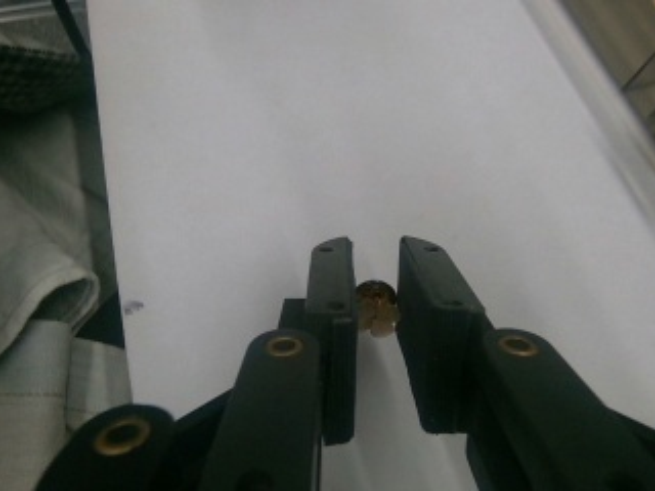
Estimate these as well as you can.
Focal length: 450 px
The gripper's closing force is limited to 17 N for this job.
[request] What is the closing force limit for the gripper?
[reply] The gripper's closing force is limited to 17 N.
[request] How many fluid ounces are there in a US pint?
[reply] 16 fluid ounces
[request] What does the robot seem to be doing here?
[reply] Gripping a small shiny brownish object
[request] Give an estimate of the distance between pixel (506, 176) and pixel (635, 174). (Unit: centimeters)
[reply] 4
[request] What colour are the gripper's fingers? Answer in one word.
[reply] Black
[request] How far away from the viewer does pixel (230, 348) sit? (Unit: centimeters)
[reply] 12
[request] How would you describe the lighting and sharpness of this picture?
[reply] The picture is rather dim and a little soft and grainy.
